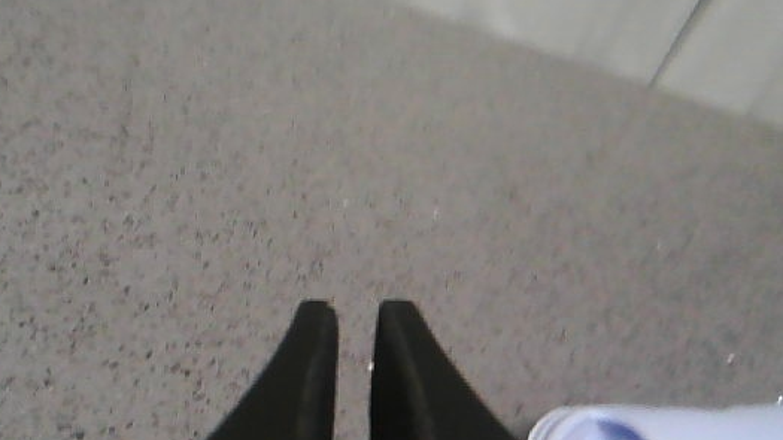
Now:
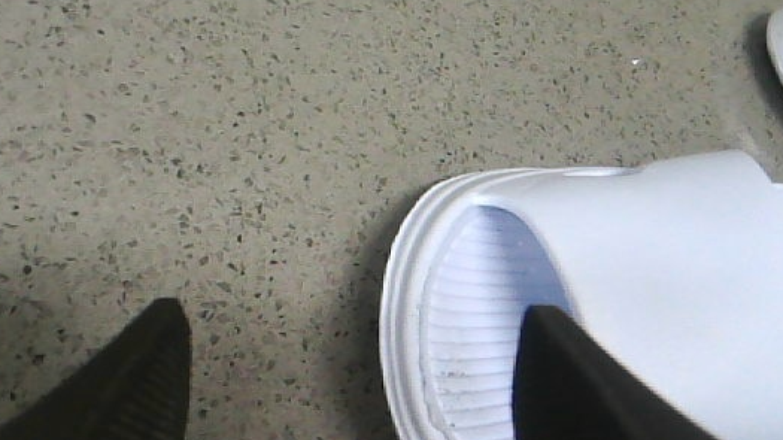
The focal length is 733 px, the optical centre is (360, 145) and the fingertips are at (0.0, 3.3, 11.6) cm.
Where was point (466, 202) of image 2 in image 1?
[580, 418]
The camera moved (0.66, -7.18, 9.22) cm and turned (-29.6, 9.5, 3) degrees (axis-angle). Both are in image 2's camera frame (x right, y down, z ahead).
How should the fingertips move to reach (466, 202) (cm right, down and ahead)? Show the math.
Match in image 1: (580, 418)
Lens distortion: small
With the camera's turn undone = (580, 418) rotated by (29.6, -9.5, -3) degrees = (446, 16)
Disparity in y = 16 - 202 = -186 px
Pixels from centre = 16 - 145 = -129 px
Depth = (focal length * move down - pixels from centre * move ahead) / disparity = (733 * (-7.18) - (-129) * 9.22) / (-186) = (-5262.94 - (-1189.38)) / (-186) = -4073.56 / (-186) = 21.9 cm
Right of the camera = (x - centre x) * depth / focal length = (466 - 360) * 21.9 / 733 = 3.2 cm
Down from the camera = (y - centre y) * depth / focal length = (202 - 145) * 21.9 / 733 = 1.7 cm
Offset = (right, down, depth) - fingertips = (3.2, 1.7, 21.9) - (0.0, 3.3, 11.6) = (3.2, -1.6, 10.3) cm
Is that point where the fingertips would close? no
